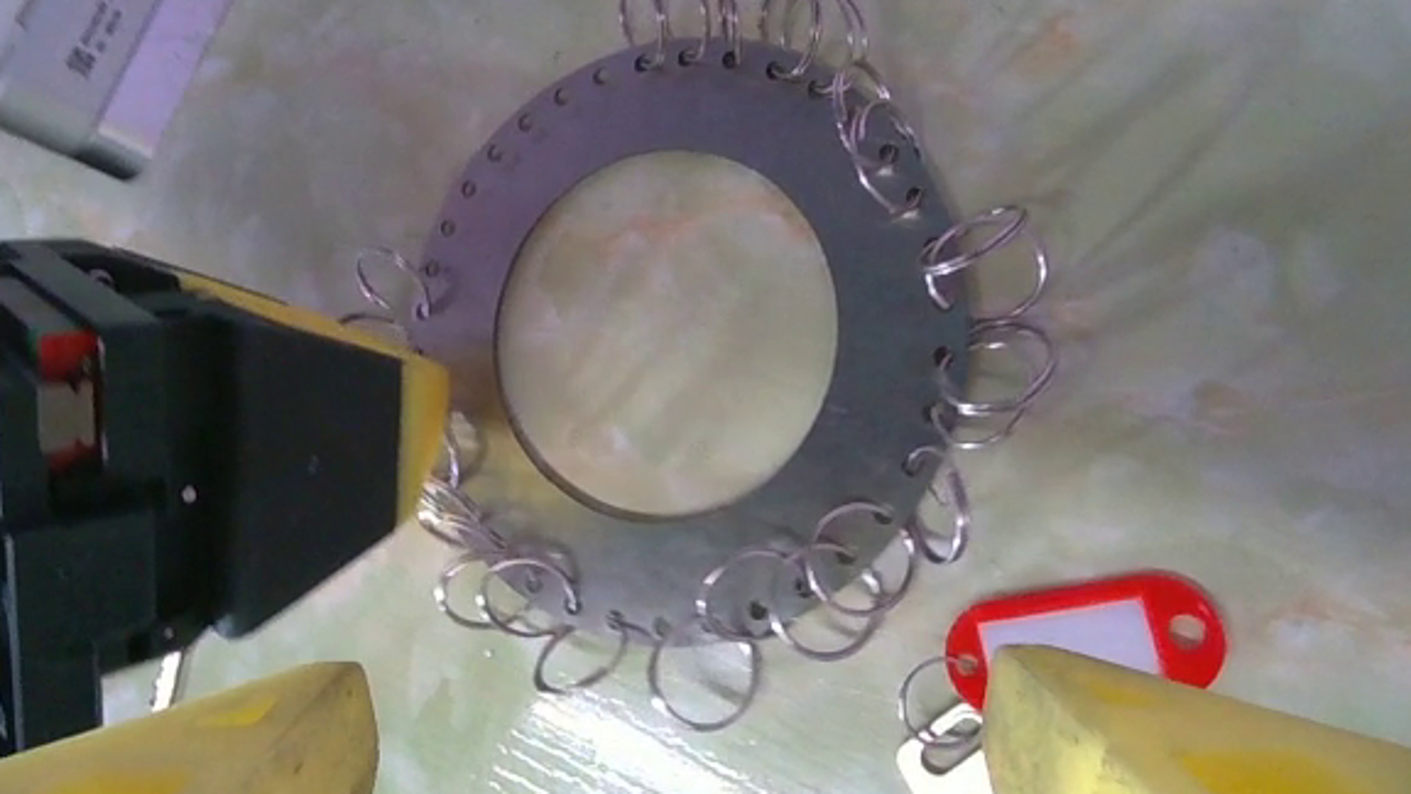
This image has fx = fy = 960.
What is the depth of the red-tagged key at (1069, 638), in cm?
17.0
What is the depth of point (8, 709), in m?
0.137
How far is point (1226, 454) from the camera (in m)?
0.173
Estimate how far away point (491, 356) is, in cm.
24.1
